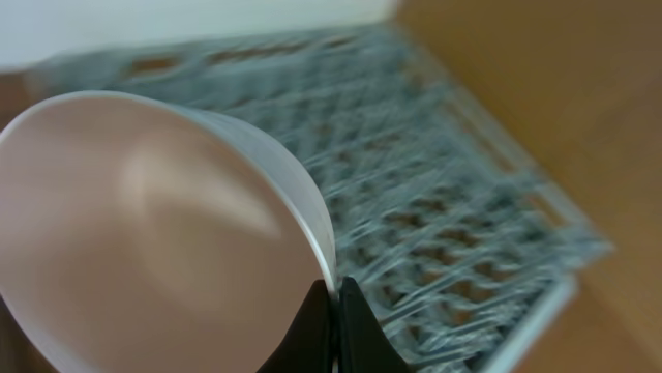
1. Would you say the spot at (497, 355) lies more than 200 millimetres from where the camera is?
Yep
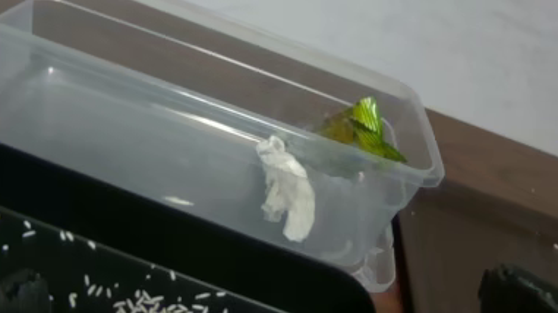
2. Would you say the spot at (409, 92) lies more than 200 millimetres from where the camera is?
Yep
